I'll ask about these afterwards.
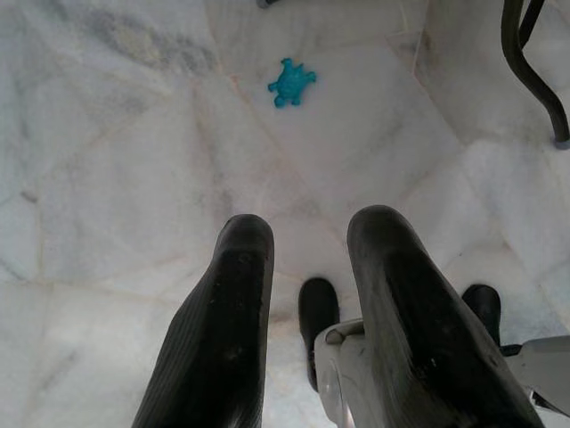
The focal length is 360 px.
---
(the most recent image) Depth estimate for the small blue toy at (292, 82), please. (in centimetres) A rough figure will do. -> 67cm.
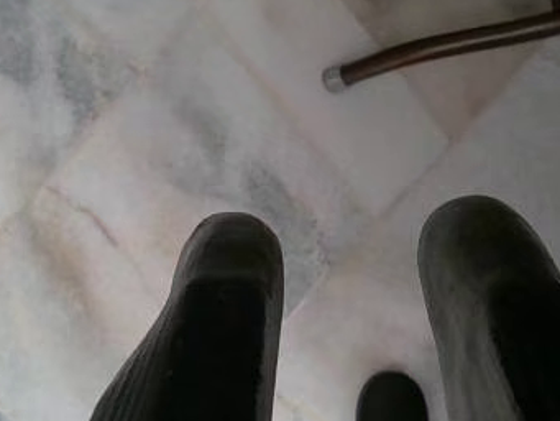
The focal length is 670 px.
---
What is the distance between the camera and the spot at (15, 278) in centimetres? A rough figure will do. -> 70cm.
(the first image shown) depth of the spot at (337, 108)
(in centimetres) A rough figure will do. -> 68cm.
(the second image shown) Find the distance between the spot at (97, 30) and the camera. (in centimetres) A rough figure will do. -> 73cm.
